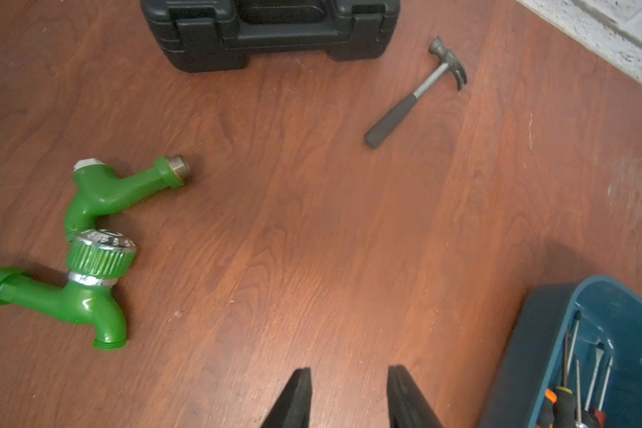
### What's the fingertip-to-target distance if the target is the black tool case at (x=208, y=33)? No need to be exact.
277 millimetres in a straight line.

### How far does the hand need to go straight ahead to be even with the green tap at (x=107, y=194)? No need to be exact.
I'd say 139 millimetres.

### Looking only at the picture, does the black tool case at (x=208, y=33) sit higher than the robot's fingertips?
Yes.

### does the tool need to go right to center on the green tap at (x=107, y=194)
No

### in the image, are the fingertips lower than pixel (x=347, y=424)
No.

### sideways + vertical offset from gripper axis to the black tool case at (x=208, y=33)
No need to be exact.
Move 128 millimetres to the left and 131 millimetres up.

